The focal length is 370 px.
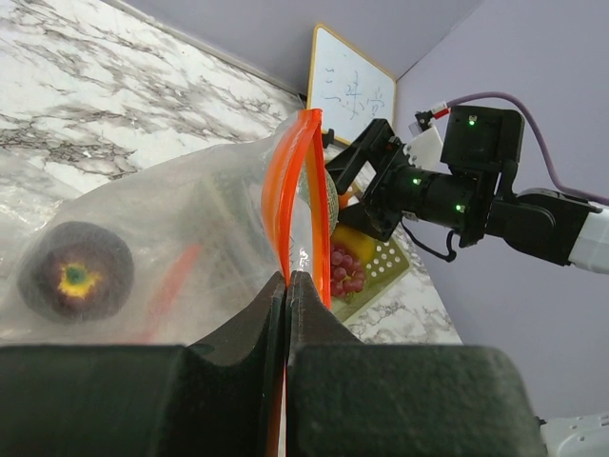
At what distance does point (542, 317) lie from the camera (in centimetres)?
66.9

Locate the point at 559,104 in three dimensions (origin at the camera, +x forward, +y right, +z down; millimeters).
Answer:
(683, 466, -239)

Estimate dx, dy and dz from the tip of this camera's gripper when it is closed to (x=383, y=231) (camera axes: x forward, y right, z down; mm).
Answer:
(318, 101, -21)

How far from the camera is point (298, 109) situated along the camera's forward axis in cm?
79.2

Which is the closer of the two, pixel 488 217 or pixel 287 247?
pixel 287 247

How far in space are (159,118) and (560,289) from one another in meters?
0.709

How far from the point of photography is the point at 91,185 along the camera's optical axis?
0.367 metres

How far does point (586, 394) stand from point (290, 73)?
0.819 m

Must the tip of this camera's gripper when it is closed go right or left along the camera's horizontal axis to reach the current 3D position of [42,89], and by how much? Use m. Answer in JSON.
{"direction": "left", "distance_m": 0.273}

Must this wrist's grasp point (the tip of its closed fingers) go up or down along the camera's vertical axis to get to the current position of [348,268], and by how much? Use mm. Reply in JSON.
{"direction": "down", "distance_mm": 29}

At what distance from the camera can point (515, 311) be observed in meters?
0.700

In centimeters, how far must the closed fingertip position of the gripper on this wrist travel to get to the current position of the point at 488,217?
27.5

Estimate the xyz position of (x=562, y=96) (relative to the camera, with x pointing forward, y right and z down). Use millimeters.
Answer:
(681, 471, -253)

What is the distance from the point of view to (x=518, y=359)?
0.690m

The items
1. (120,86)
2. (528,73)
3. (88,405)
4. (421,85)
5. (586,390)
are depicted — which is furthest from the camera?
(421,85)

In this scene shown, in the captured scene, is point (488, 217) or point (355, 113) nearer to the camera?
point (488, 217)

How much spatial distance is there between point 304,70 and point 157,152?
1.582ft

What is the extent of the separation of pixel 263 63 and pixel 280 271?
0.731 meters

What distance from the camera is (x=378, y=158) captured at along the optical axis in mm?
441

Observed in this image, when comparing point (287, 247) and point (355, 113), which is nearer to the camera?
point (287, 247)

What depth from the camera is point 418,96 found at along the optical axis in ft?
2.934

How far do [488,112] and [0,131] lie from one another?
44.9 cm

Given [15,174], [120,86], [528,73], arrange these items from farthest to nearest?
[528,73] > [120,86] > [15,174]

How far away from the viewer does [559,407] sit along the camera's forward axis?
2.105 feet

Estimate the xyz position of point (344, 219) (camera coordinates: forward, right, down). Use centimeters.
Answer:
(48.5, 4.8, -1.8)

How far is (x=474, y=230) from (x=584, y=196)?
0.338 feet

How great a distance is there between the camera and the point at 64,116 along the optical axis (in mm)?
389
